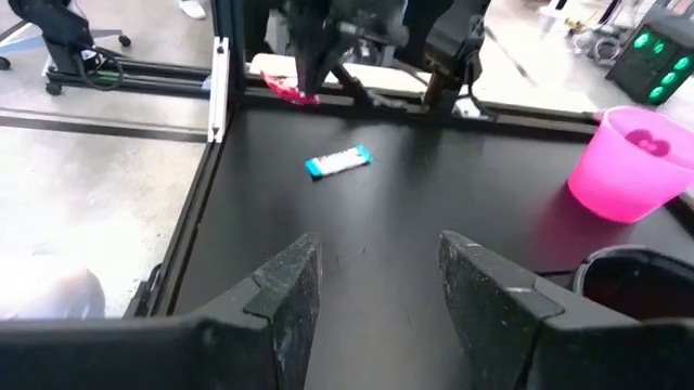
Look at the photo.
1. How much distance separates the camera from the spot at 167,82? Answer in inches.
22.6 inches
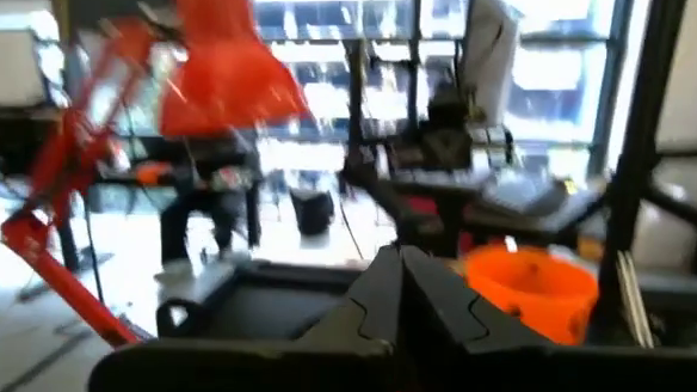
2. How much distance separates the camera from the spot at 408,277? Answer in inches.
3.4 inches
